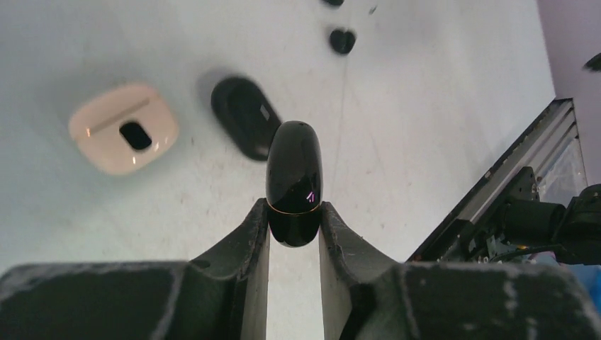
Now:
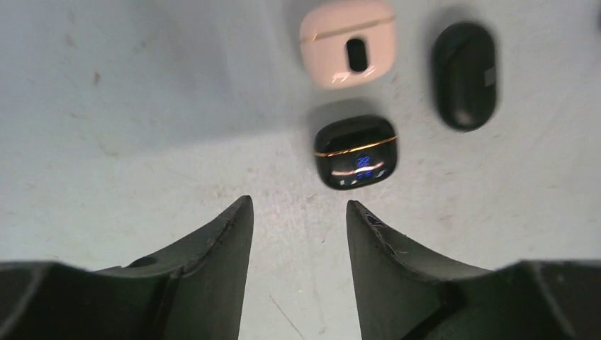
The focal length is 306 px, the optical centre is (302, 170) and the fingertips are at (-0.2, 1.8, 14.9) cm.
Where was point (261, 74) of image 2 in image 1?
[50, 185]
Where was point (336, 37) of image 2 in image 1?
[109, 127]
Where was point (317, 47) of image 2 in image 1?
[95, 141]
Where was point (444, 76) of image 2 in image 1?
[230, 124]
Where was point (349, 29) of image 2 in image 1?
[118, 116]
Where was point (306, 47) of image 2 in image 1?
[83, 145]
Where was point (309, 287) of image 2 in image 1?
out of view
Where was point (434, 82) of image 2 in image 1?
[227, 131]
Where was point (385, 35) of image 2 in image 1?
[159, 110]
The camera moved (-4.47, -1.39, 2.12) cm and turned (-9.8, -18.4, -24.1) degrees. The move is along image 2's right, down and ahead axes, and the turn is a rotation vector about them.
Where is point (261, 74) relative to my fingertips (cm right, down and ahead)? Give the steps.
In image 1: (50, 185)
Lens distortion: small
With the camera's turn undone = (50, 185) rotated by (9.8, 18.4, 24.1) degrees = (200, 64)
Parallax in x = 200 − 261 = -61 px
Pixels from centre = 200 − 302 = -102 px
Depth = (focal length × move right − pixels from centre × move ahead) / parallax = (306 × (-4.47) − (-102) × 2.12) / (-61) = (-1367.82 − (-216.24)) / (-61) = -1151.58 / (-61) = 18.9 cm
Right of the camera = (x − centre x) × depth / focal length = (261 − 302) × 18.9 / 306 = -2.5 cm
Down from the camera = (y − centre y) × depth / focal length = (74 − 170) × 18.9 / 306 = -5.9 cm
Offset = (right, down, depth) − fingertips = (-2.5, -5.9, 18.9) − (-0.2, 1.8, 14.9) = (-2.3, -7.7, 4.0) cm
Would the fingertips close on that exact spot? no
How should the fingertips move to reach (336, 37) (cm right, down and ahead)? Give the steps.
In image 1: (109, 127)
Lens distortion: small
With the camera's turn undone = (109, 127) rotated by (9.8, 18.4, 24.1) degrees = (259, 30)
Parallax in x = 259 − 336 = -77 px
Pixels from centre = 259 − 302 = -43 px
Depth = (focal length × move right − pixels from centre × move ahead) / parallax = (306 × (-4.47) − (-43) × 2.12) / (-77) = (-1367.82 − (-91.16)) / (-77) = -1276.66 / (-77) = 16.6 cm
Right of the camera = (x − centre x) × depth / focal length = (336 − 302) × 16.6 / 306 = 1.8 cm
Down from the camera = (y − centre y) × depth / focal length = (37 − 170) × 16.6 / 306 = -7.2 cm
Offset = (right, down, depth) − fingertips = (1.8, -7.2, 16.6) − (-0.2, 1.8, 14.9) = (2.0, -9.0, 1.7) cm
Would the fingertips close on that exact spot? no
